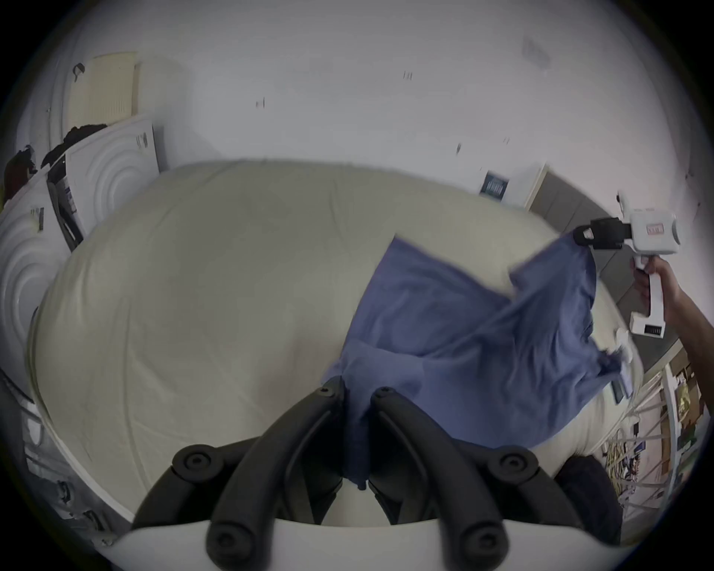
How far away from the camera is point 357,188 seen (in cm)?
68.4

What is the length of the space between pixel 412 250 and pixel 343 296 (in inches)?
7.61

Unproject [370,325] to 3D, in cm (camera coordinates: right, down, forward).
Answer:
(1.8, 5.4, 29.0)

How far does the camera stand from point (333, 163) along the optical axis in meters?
0.892

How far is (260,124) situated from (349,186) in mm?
574

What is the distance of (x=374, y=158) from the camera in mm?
891

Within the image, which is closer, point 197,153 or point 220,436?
point 220,436

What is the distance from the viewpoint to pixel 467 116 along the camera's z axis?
0.727 m

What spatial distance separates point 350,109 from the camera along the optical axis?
28.33 inches

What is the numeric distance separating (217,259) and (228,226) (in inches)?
4.52

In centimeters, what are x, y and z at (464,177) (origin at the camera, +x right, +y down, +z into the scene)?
(58.2, -59.2, 95.7)

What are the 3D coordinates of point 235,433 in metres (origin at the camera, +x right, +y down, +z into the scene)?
(-0.124, 0.150, 0.158)

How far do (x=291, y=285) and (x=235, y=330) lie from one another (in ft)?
0.355

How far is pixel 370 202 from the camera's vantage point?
60.4 centimetres

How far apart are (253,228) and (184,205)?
11.70 inches

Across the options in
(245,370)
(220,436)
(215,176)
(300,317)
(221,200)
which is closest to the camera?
(220,436)

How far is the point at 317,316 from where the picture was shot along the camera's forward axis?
0.281 meters

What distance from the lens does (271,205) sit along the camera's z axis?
48.7cm

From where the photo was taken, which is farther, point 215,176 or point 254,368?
point 215,176

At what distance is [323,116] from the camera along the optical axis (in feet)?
2.408

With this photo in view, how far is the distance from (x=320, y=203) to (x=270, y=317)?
37.8 centimetres

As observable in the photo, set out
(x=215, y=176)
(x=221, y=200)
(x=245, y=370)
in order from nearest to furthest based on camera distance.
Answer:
(x=245, y=370) < (x=221, y=200) < (x=215, y=176)

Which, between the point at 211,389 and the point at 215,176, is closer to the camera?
the point at 211,389
